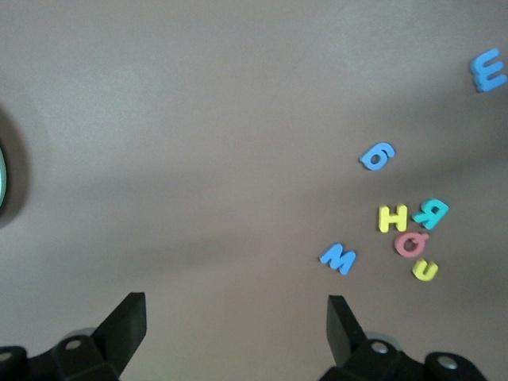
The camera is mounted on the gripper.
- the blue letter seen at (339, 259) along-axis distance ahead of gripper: 0.209 meters
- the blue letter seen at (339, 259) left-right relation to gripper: Right
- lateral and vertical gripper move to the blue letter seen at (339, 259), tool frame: 0.111 meters right, 0.037 meters down
